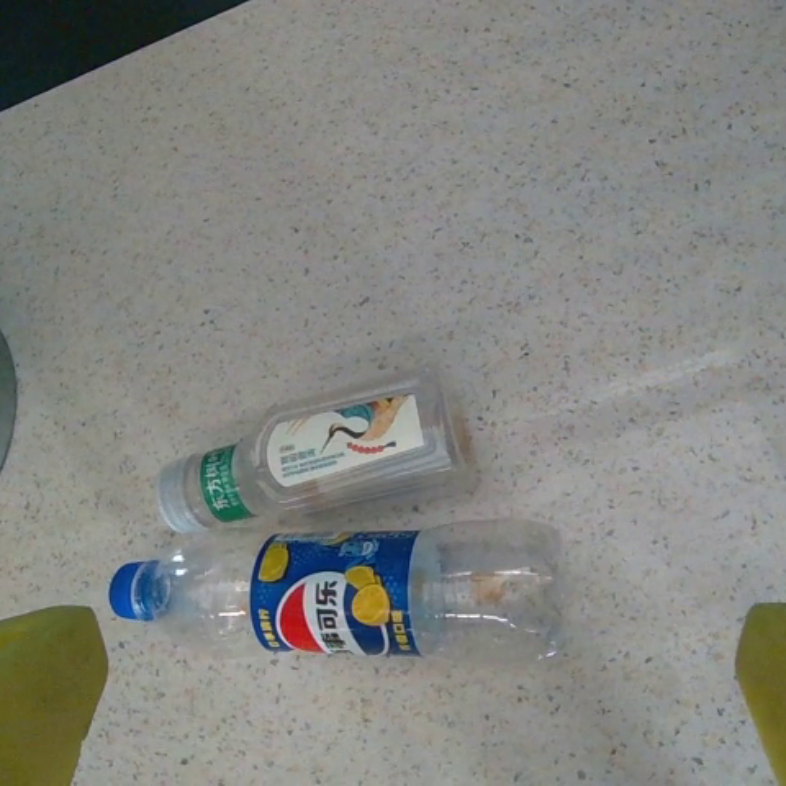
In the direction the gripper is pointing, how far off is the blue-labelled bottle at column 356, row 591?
Roughly 14.4 cm ahead of the tips.
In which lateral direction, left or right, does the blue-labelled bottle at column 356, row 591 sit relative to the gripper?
Looks like left.
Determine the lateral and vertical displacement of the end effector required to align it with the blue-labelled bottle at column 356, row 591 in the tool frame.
It's 2.5 cm left and 12.5 cm down.
